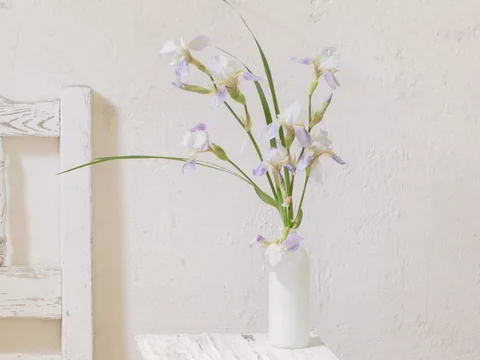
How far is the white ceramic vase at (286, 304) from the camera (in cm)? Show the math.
Edges: (288, 251), (288, 348)
Physical span ≈ 17.6 cm
Span in pixels = 348 - 251 = 97 px
Focal length ≈ 1790 px
Depth = focal length × physical span / span in pixels = 1790 × 17.6 / 97 = 324.8 cm
